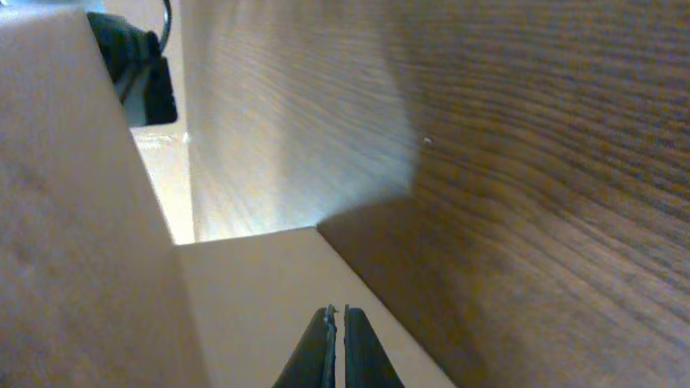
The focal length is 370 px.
Let me know the depth of the surface at (662, 169). (Unit: millimetres) Reply in plain English. Answer: The distance from the camera to the surface at (662, 169) comes out to 96 mm.
Work out how far the surface at (361, 152) is from the camera's viewpoint. (Unit: millimetres) Reply in plain English. Answer: The surface at (361, 152) appears at a camera distance of 220 mm.
Camera distance of the surface at (478, 300)? (Unit: millimetres) Reply in plain English. Answer: From where the picture was taken, the surface at (478, 300) is about 154 mm away.
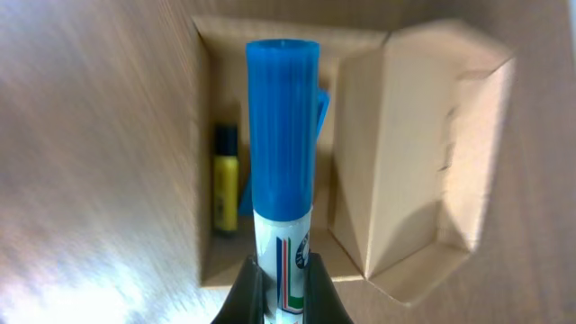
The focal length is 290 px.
Let me know the depth of the surface at (292, 148). (Unit: millimetres) Reply in plain English. Answer: The distance from the camera to the surface at (292, 148) comes out to 68 mm.
Work out how far the surface at (327, 157) is from the camera's viewpoint. (Unit: millimetres) Reply in plain English. Answer: The surface at (327, 157) appears at a camera distance of 325 mm.
Camera distance of the surface at (143, 269)? (Unit: millimetres) Reply in plain English. Answer: From where the picture was taken, the surface at (143, 269) is about 313 mm away.
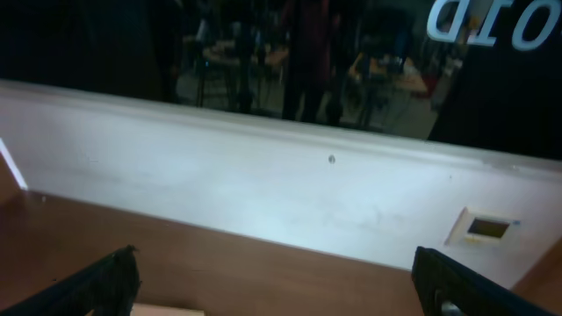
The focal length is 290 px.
Let me know the depth of the surface at (54, 39). (Unit: millimetres) Reply in plain English. Answer: The distance from the camera to the surface at (54, 39) comes out to 695 mm.
Work out how far the surface at (75, 202) is from the camera's viewpoint. (Unit: millimetres) Reply in plain English. Answer: The surface at (75, 202) appears at a camera distance of 973 mm.
Camera distance of the surface at (333, 126)? (Unit: millimetres) Reply in plain English. Answer: From where the picture was taken, the surface at (333, 126) is about 673 mm away.
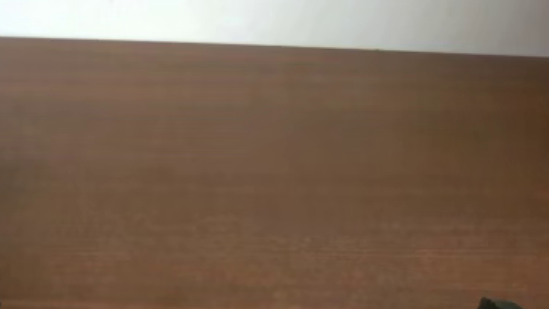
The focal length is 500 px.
Let me know the depth of the surface at (542, 125). (Unit: millimetres) Reply in plain English. Answer: The distance from the camera to the surface at (542, 125) comes out to 531 mm.
Work out how far the surface at (472, 230) is from the camera's viewpoint. (Unit: millimetres) Reply in plain English. Answer: The surface at (472, 230) appears at a camera distance of 383 mm.
Camera distance of the surface at (23, 93)? (Unit: millimetres) Reply in plain English. Answer: From where the picture was taken, the surface at (23, 93) is about 469 mm away.
